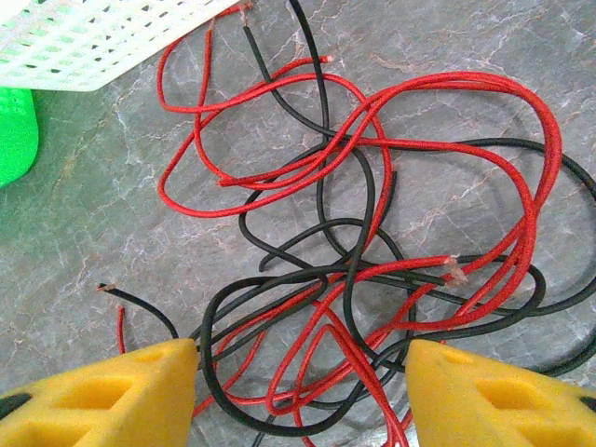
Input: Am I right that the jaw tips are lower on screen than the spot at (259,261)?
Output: yes
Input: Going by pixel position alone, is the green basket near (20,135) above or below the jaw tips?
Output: above
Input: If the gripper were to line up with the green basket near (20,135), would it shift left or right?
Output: left
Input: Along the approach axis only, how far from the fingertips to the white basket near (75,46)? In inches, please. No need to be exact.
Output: 5 in
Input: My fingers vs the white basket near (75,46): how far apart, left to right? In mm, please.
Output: 116 mm left
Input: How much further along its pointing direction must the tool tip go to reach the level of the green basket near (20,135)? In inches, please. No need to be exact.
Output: 8 in
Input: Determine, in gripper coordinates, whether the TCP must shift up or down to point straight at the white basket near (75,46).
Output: up
